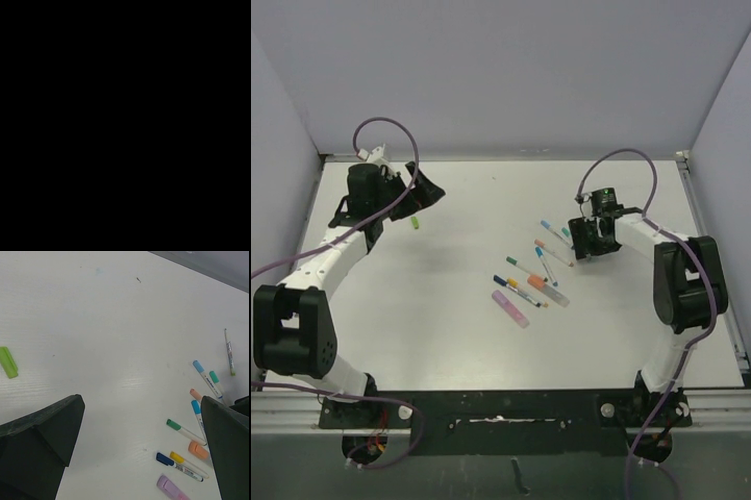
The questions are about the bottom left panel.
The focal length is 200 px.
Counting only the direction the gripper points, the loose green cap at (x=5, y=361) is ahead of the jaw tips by 8.7 cm.
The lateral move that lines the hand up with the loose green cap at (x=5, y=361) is 17.2 cm to the left.
